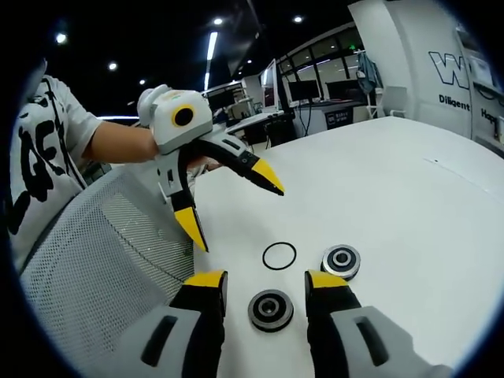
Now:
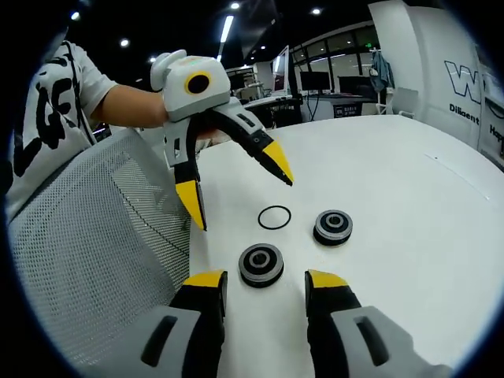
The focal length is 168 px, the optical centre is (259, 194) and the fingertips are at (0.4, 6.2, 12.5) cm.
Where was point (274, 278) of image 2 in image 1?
[284, 324]
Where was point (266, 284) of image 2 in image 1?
[277, 329]
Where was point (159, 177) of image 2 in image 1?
[155, 214]
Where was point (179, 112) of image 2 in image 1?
[168, 144]
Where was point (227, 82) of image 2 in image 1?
[209, 112]
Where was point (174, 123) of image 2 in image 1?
[165, 155]
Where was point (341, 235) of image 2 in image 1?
[349, 272]
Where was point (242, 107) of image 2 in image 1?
[226, 132]
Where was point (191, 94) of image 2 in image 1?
[178, 127]
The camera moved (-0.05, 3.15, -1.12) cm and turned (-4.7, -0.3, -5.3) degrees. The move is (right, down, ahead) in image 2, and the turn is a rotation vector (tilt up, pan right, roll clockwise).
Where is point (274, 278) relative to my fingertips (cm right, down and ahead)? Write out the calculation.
Same point in image 1: (284, 324)
Lens distortion: too large to triangulate
Estimated depth ≈ 13.4 cm
Right of the camera ≈ 1.3 cm
Down from the camera ≈ 7.4 cm
Offset = (right, down, depth) - fingertips = (1.3, 7.4, 13.4) - (0.4, 6.2, 12.5) = (0.9, 1.2, 0.9) cm
Between the fingers? maybe
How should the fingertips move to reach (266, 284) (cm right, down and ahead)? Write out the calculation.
Same point in image 1: (277, 329)
Lens distortion: too large to triangulate
Estimated depth ≈ 13.5 cm
Right of the camera ≈ 0.7 cm
Down from the camera ≈ 8.0 cm
Offset = (right, down, depth) - fingertips = (0.7, 8.0, 13.5) - (0.4, 6.2, 12.5) = (0.3, 1.8, 1.0) cm
Between the fingers? no
